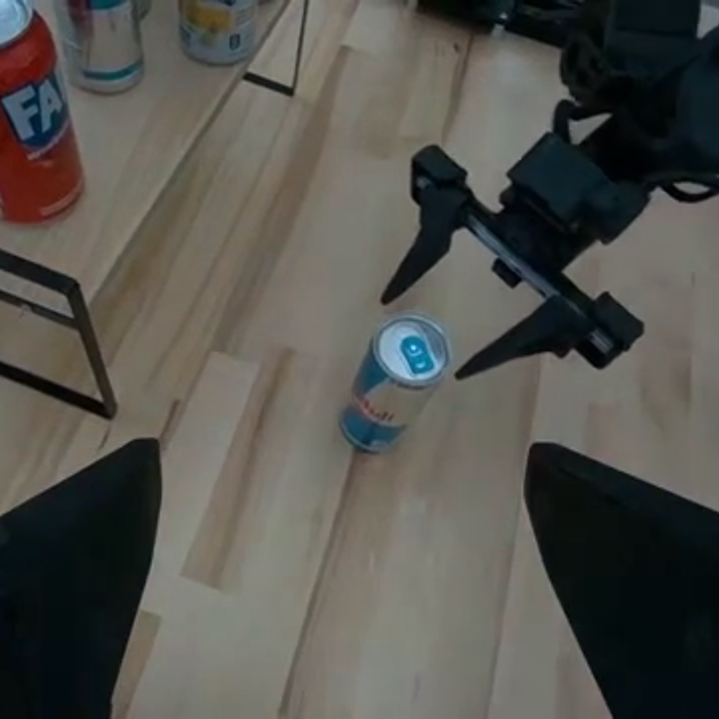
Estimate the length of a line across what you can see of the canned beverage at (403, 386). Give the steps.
True span ≈ 4.6 cm
Edge pixels: (361, 369), (427, 397)
Apparent span = √((427 - 361)² + (397 - 369)²) = 72 px
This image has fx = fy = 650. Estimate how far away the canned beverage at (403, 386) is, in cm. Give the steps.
Depth = focal length × true span / apparent span = 650 × 4.6 / 72 = 41.5 cm
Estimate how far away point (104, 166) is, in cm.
42.2
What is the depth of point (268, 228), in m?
0.60
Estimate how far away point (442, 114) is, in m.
0.70
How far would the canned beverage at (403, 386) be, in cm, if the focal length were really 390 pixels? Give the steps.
Depth = focal length × true span / apparent span = 390 × 4.6 / 72 = 24.9 cm
